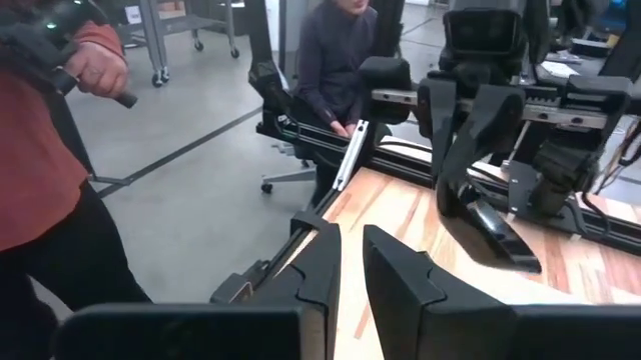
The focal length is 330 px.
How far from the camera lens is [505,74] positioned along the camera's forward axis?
249 millimetres

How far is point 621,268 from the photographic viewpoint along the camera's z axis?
0.516m

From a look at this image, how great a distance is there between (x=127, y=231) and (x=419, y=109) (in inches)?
70.19

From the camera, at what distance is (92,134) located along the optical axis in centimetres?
243.9

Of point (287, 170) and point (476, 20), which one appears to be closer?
point (476, 20)

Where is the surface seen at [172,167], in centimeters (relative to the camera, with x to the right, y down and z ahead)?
(-100.6, -9.4, 214.7)

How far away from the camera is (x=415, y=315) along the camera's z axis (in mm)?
63

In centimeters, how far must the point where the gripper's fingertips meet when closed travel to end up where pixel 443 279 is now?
4.4

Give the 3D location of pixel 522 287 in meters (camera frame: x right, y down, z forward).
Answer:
(0.296, 0.158, 0.479)

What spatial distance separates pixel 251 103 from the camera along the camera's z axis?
9.870 ft

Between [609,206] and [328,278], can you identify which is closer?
[328,278]

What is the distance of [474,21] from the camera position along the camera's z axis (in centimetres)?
24.1

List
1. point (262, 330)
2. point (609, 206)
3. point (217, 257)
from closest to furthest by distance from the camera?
point (262, 330) < point (609, 206) < point (217, 257)

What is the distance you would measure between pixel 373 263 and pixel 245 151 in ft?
7.720

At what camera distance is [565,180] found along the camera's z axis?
0.550 metres

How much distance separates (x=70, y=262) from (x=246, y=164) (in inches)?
61.83

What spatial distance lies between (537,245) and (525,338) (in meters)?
0.626

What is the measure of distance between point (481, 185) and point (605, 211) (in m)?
0.244

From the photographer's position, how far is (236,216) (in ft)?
5.860

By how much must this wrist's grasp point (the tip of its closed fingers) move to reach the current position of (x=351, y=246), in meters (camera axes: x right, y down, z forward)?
(0.034, 0.088, 0.424)

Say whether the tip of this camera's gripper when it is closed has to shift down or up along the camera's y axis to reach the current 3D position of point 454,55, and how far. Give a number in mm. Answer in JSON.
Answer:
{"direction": "up", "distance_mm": 121}

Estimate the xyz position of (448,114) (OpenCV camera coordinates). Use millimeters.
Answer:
(93, -50, 242)

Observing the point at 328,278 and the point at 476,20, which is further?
the point at 476,20

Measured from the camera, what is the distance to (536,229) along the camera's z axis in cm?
58.7

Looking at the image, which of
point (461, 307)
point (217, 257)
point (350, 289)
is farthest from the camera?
point (217, 257)

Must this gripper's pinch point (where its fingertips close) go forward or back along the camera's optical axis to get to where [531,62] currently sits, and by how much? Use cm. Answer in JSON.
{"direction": "forward", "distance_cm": 14.1}

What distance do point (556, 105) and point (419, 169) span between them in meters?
0.465
